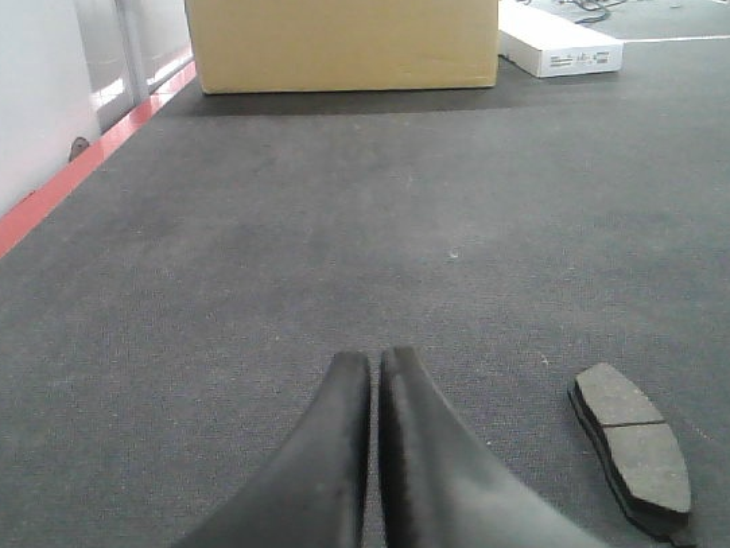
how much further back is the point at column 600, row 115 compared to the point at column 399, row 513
758 mm.
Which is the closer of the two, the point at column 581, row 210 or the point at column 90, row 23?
The point at column 581, row 210.
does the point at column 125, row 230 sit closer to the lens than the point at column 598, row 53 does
Yes.
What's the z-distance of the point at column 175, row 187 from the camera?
689 mm.
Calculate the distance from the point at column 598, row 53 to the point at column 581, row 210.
566 mm.
